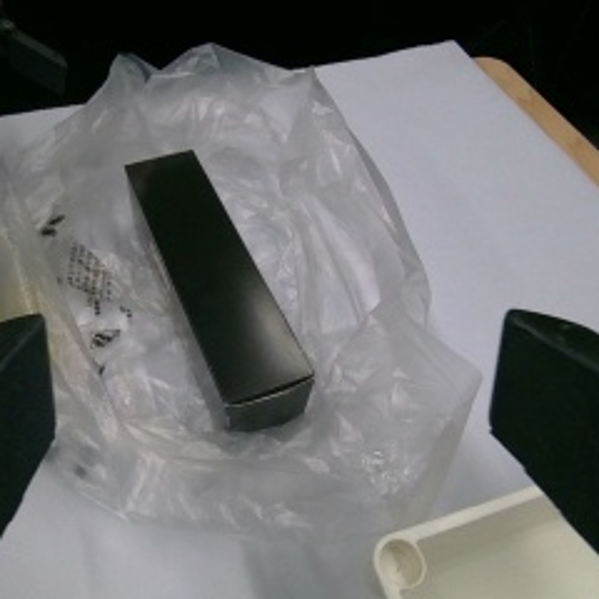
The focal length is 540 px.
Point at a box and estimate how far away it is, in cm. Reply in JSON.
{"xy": [215, 285], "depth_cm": 29.6}
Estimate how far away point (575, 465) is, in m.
0.078
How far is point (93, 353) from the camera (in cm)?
32.7
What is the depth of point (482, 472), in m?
0.301
